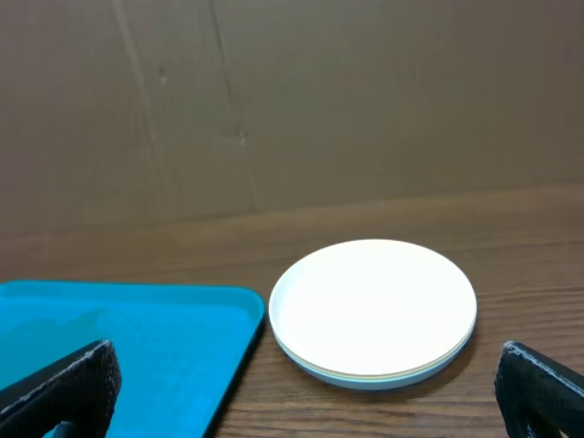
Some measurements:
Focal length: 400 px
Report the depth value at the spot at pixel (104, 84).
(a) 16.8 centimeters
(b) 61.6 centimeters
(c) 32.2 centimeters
(b)
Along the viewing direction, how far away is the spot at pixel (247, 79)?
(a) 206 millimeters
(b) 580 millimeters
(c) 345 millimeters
(b)
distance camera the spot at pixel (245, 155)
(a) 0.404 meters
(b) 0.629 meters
(b)
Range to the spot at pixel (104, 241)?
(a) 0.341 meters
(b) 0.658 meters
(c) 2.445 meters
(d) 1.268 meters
(b)
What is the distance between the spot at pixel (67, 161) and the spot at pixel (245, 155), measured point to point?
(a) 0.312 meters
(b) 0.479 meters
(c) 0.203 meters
(a)
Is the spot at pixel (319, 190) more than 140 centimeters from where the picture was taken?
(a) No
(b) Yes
(a)
